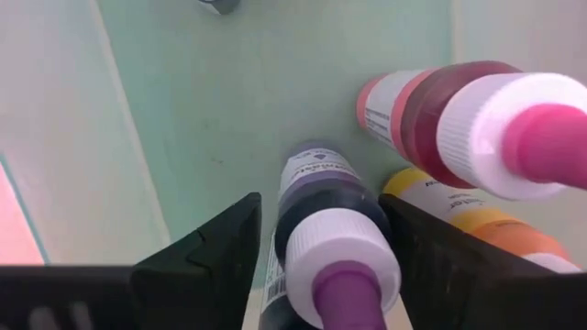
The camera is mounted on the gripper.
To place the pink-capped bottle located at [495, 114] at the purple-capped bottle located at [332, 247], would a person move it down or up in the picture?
down
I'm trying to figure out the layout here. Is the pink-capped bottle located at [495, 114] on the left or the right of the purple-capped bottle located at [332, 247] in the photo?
right
